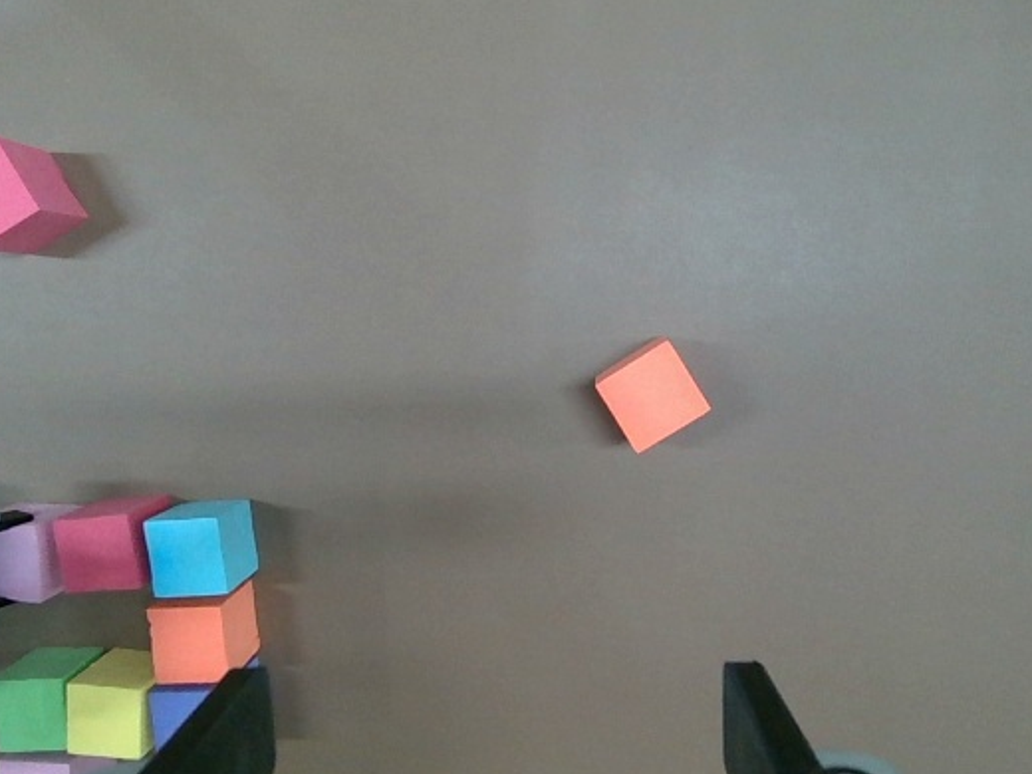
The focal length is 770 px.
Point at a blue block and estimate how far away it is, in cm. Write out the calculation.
Pixel: (203, 552)
Opposite edges: (195, 503), (208, 594)
Span in pixels = √((208 − 195)² + (594 − 503)²) = 92 px
Actual span ≈ 7.1 cm
Depth = focal length × actual span / span in pixels = 770 × 7.1 / 92 = 59.4 cm
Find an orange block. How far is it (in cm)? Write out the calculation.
Pixel: (649, 391)
Opposite edges: (627, 355), (673, 432)
Span in pixels = √((673 − 627)² + (432 − 355)²) = 90 px
Actual span ≈ 6.4 cm
Depth = focal length × actual span / span in pixels = 770 × 6.4 / 90 = 54.8 cm
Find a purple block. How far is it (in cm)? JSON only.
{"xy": [14, 562], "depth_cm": 56.8}
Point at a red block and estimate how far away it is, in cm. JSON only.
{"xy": [102, 552], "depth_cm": 57.7}
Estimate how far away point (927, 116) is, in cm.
57.4
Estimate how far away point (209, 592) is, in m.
0.583
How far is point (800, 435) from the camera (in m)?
0.608
